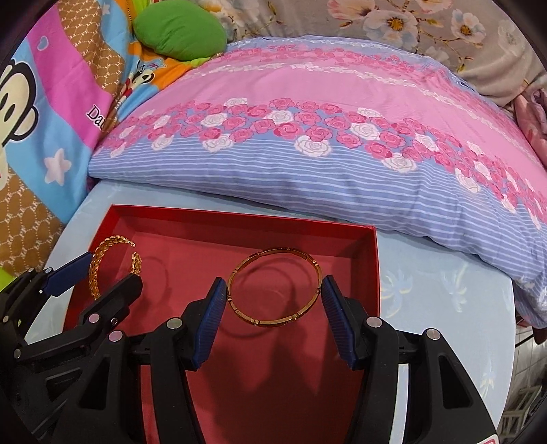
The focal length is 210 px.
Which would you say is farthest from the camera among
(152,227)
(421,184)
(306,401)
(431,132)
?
(431,132)

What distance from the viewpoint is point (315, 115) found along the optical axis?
0.237m

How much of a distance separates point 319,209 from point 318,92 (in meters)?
0.222

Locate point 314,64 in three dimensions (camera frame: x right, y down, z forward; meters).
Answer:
(0.091, -0.378, 0.370)

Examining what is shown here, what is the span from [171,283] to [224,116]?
220mm

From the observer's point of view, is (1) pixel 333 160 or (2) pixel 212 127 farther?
(2) pixel 212 127

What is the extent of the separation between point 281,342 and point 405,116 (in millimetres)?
329

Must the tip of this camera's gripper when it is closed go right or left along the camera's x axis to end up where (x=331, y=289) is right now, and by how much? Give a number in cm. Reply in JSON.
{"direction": "right", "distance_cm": 2.7}

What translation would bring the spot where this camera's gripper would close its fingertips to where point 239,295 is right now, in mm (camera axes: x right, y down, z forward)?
(-29, 16, 32)

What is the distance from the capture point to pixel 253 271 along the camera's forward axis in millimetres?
171

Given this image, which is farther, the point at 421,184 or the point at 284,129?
the point at 284,129

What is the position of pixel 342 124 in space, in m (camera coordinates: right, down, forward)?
(0.082, -0.127, 0.224)

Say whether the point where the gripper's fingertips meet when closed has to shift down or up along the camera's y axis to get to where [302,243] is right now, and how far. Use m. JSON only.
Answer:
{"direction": "up", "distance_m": 0.026}

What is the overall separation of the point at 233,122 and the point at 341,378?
291mm

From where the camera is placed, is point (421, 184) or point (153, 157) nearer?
point (421, 184)

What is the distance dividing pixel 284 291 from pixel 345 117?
22.0 centimetres

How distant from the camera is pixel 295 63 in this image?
0.379 meters

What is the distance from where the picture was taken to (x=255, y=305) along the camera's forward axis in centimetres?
15.6

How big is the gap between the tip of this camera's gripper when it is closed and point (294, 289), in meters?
0.036

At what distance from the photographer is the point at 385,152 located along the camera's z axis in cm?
19.3

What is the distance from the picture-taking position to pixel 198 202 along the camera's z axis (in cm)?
22.1

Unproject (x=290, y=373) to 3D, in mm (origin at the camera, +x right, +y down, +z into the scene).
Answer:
(11, 103, 127)

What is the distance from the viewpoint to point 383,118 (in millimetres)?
231

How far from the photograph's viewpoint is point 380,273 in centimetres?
15.9

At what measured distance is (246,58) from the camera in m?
0.447

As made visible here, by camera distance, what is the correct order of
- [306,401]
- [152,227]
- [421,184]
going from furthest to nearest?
1. [152,227]
2. [421,184]
3. [306,401]

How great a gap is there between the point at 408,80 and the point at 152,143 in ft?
1.843
